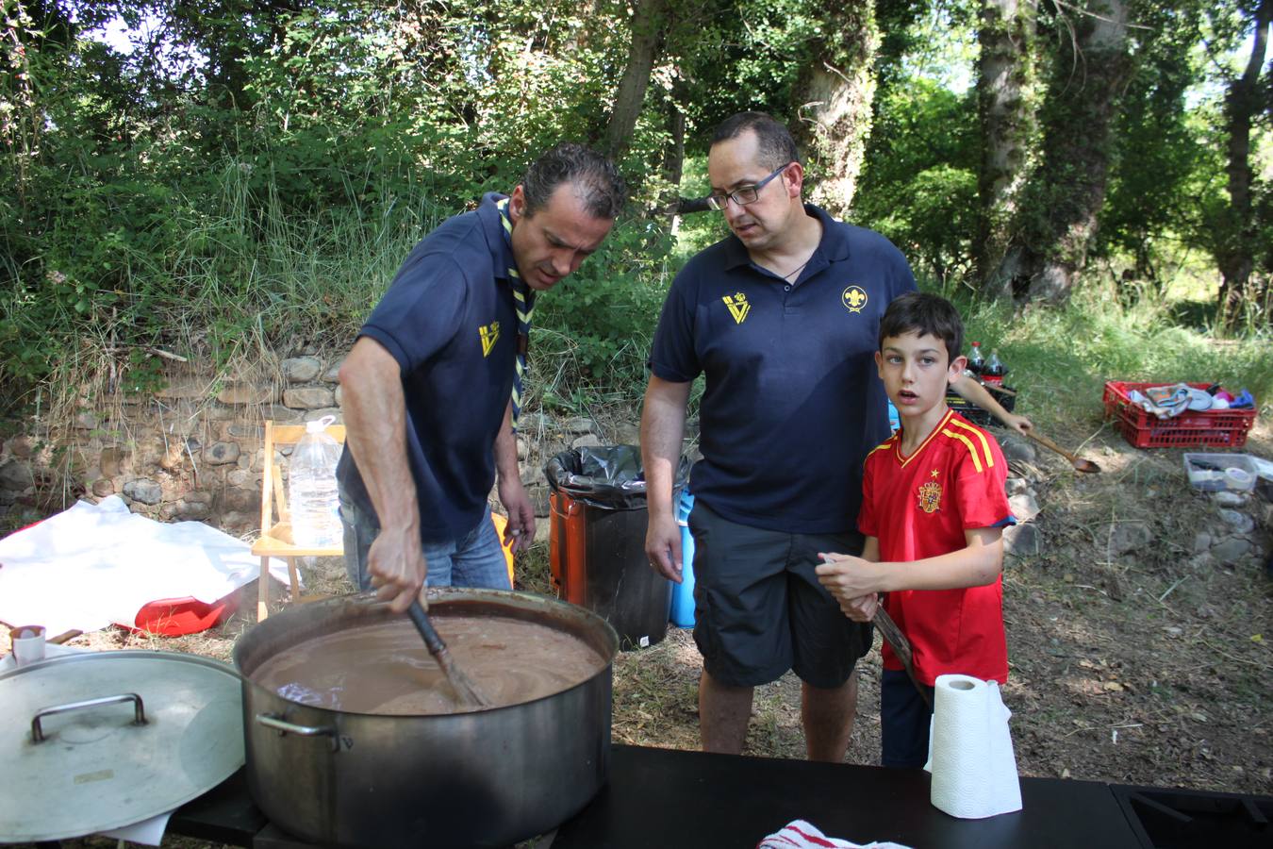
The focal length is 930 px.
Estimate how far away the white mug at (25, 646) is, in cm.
196.8
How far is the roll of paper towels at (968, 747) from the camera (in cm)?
170.9
